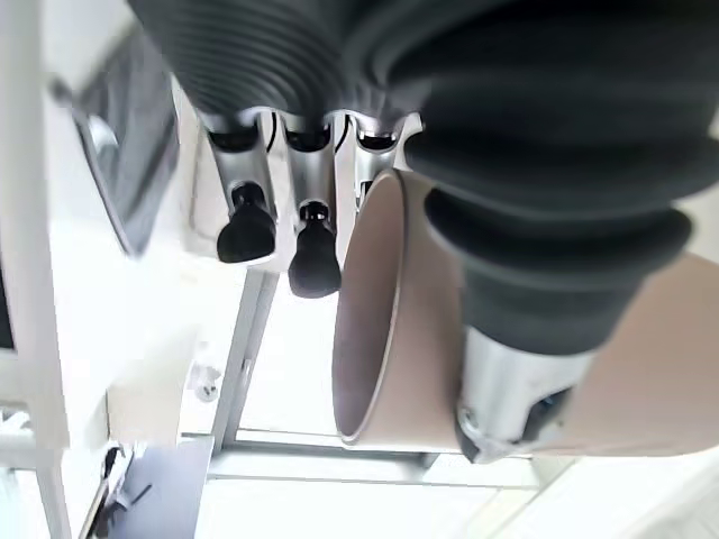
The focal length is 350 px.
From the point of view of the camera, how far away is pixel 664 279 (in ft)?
0.358

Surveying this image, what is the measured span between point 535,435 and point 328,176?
11.0cm

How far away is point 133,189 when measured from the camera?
427 millimetres

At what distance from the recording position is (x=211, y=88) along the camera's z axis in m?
0.082

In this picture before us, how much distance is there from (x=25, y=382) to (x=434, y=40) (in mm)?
466

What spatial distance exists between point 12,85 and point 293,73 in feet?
0.897

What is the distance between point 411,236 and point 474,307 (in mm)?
29

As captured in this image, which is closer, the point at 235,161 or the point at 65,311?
the point at 235,161

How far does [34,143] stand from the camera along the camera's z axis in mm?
241

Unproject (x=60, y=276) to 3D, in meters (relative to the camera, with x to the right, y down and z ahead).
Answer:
(-0.278, -0.010, 0.312)

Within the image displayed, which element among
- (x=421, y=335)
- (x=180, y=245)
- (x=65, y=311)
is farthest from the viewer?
(x=180, y=245)

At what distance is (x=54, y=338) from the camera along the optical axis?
32.3 cm

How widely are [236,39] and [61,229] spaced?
331mm

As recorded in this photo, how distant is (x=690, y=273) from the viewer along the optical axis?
11.2 cm

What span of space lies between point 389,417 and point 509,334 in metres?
0.047

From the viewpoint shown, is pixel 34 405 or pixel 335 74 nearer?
pixel 335 74

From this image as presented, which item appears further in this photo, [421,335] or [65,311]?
[65,311]

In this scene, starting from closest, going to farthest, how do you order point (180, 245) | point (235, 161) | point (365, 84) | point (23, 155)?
point (365, 84) → point (235, 161) → point (23, 155) → point (180, 245)

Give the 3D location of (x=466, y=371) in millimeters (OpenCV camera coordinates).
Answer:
(25, 21, 87)

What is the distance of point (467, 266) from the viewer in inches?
2.65

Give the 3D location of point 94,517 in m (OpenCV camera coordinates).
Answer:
(-0.579, 0.487, 0.727)

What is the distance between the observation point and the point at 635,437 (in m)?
0.114

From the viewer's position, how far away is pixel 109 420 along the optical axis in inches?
27.24
